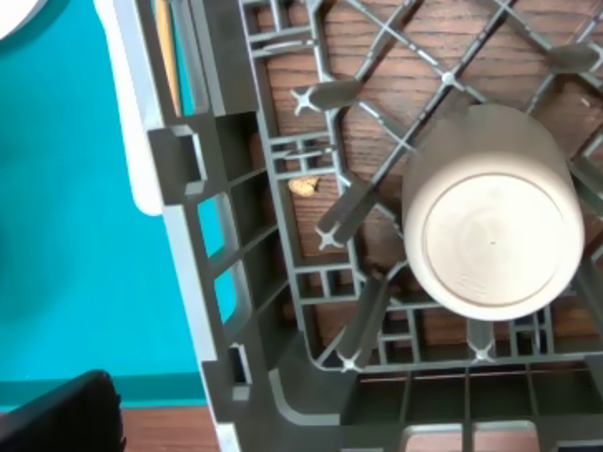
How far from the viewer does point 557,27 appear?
0.787ft

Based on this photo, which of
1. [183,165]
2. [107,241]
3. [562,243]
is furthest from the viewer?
[107,241]

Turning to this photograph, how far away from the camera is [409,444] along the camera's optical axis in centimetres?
26.9

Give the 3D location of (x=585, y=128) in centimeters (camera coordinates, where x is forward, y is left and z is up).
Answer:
(24.7, -13.9, 4.8)

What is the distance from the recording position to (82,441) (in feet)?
0.295

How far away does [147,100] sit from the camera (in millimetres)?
205

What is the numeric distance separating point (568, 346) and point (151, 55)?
24.2 cm

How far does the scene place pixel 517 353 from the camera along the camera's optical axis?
0.277m

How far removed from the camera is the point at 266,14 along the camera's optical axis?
0.903ft

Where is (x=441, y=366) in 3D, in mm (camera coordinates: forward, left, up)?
(291, -77, -77)

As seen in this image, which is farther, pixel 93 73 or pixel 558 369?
pixel 93 73

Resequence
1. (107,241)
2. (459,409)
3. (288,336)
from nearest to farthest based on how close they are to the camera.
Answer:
(459,409), (288,336), (107,241)

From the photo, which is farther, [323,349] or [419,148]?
[323,349]

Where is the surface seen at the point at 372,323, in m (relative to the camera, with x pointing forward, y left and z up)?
(0.244, -0.033, -0.044)

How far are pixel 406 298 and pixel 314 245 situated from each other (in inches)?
2.32

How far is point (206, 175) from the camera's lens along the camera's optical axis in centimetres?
23.0

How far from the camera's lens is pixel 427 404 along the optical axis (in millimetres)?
270

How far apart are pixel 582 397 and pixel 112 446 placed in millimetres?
223

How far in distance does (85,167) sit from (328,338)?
0.577ft

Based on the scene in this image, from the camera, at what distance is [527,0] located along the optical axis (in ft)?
0.789

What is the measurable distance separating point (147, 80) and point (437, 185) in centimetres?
11.3

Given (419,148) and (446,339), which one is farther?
(446,339)

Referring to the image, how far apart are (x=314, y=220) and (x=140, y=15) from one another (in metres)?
0.143
